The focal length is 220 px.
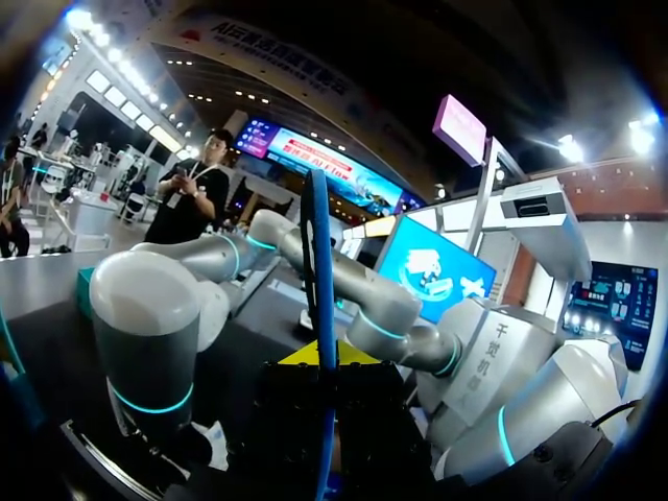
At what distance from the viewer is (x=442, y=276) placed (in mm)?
1604

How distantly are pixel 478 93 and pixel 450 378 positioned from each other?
358.2cm

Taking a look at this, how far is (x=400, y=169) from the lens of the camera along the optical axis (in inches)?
207.67

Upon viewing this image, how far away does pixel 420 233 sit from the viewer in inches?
63.65

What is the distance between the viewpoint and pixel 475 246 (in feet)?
6.067

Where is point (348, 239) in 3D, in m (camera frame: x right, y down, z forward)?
(0.509, -0.519, 7.118)

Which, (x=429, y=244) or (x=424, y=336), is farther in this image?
(x=429, y=244)

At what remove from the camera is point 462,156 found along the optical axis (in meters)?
1.839

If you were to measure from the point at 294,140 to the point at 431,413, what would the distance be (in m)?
7.438

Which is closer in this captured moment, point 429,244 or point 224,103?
point 429,244

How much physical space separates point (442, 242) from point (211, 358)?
1694 millimetres

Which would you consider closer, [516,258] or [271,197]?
[516,258]

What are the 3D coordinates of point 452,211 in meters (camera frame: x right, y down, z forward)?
(2.111, -0.778, 3.425)

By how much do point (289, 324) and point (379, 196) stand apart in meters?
4.917

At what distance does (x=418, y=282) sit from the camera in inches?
63.33

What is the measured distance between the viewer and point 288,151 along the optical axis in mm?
6474

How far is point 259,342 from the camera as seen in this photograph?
1.027m

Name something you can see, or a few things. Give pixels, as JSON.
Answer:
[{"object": "insole", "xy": [323, 303]}]
